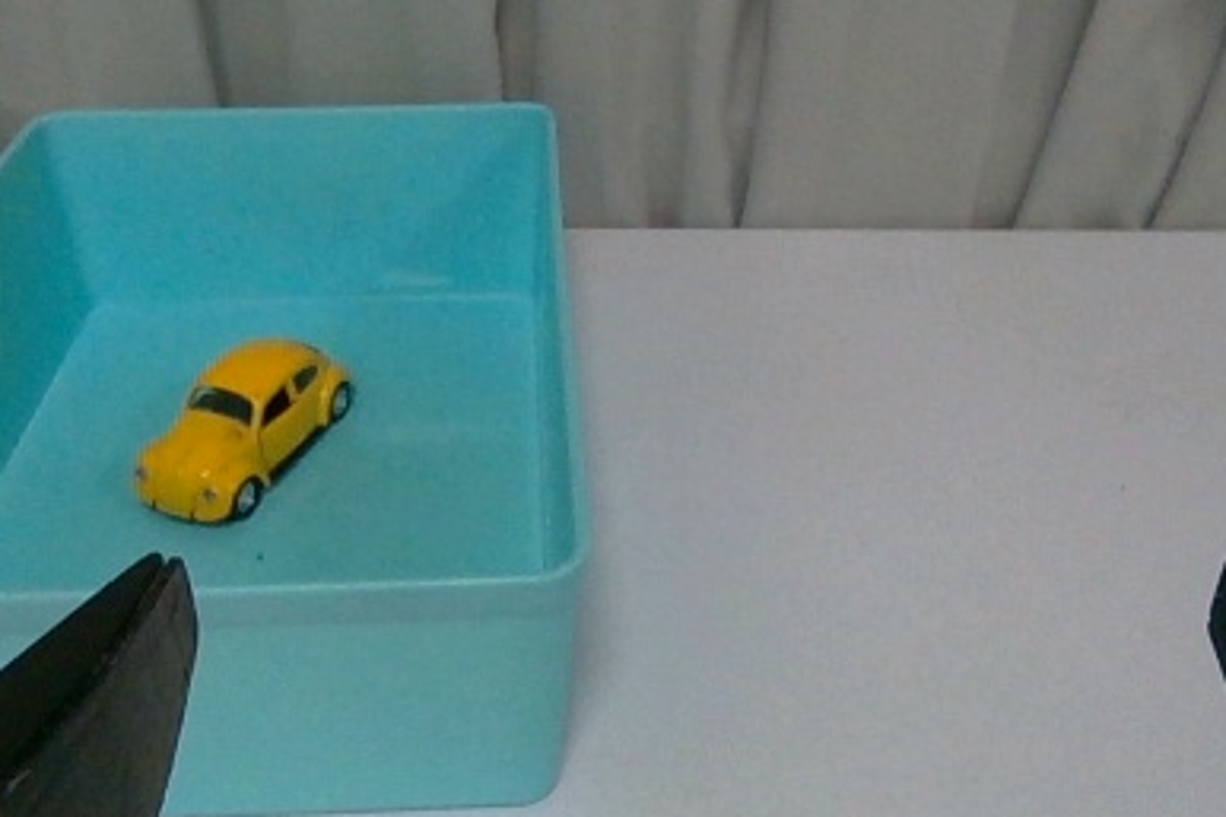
the toy @ (258, 408) depth (from camera) (inches)	19
the toy @ (258, 408) longest visible dimension (inches)	3
the toy @ (258, 408) physical width (inches)	2
